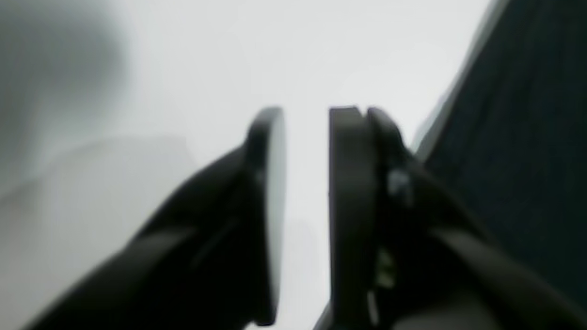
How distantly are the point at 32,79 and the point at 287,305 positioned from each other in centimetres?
11.7

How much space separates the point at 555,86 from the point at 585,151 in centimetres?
3.0

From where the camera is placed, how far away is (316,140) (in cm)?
18.7

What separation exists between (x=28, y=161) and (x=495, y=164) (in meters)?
0.17

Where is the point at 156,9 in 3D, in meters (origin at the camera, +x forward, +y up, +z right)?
(0.182, 0.055, -0.048)

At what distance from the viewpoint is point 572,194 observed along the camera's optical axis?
20.3cm

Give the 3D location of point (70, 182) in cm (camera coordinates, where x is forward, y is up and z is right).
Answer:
(17.7, -0.6, -7.5)

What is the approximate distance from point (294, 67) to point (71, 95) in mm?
78

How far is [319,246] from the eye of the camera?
187mm

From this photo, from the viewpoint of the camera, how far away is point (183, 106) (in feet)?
0.60

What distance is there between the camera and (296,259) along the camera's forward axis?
7.32 inches

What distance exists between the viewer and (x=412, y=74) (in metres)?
0.19

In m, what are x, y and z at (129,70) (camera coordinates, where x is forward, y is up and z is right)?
(0.180, 0.033, -0.057)

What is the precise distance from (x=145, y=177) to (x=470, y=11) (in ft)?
0.46

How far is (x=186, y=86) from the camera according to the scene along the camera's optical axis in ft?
0.60

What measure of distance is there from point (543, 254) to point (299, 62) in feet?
0.40

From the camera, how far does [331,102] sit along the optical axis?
18.8cm

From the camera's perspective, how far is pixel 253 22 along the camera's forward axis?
0.611 feet
